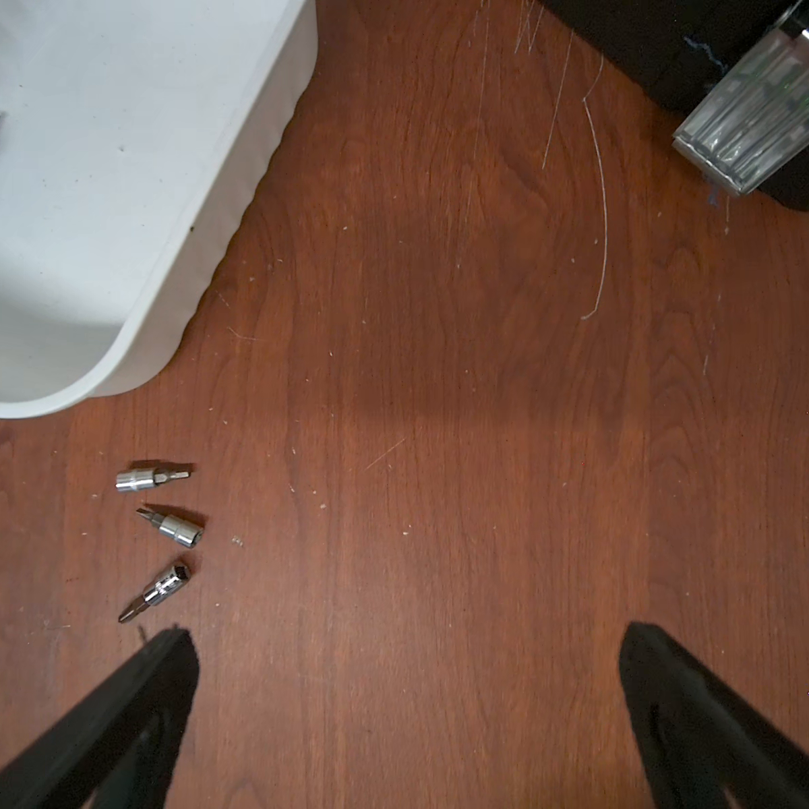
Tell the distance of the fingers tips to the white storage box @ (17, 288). 0.261 m.
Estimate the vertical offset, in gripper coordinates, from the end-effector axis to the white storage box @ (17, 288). Up by 0.032 m.
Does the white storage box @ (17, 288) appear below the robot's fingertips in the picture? No.
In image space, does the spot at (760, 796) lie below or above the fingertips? Below.
